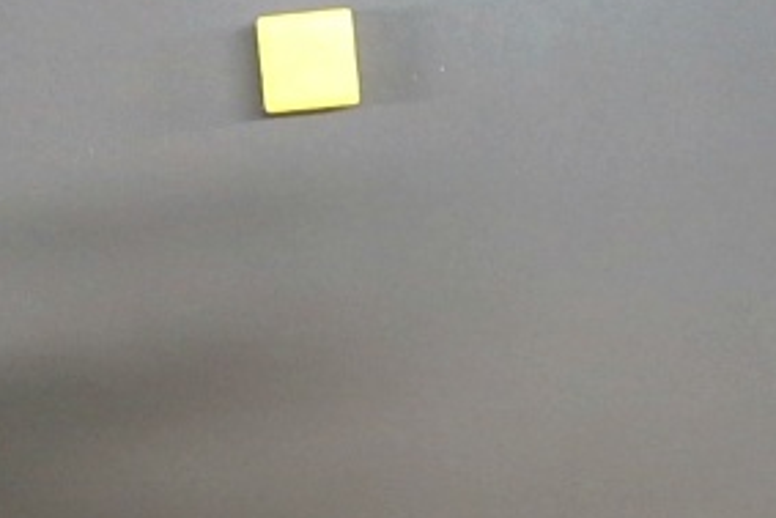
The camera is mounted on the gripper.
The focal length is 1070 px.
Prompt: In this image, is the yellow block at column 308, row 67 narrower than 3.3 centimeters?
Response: no

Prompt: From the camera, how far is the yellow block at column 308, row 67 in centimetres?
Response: 56.6 centimeters or so.

